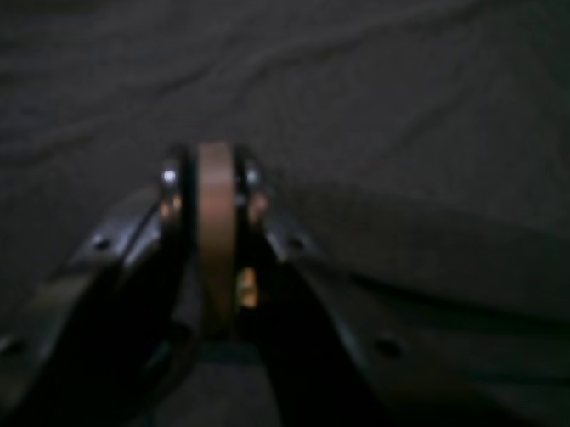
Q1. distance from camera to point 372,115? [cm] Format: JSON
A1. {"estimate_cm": 29.0}

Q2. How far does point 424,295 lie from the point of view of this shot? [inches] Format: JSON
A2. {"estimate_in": 10.2}

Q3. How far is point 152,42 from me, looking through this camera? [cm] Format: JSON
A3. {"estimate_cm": 26.2}

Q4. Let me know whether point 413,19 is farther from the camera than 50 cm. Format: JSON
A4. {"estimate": false}

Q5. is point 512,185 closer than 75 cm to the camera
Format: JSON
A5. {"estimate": true}

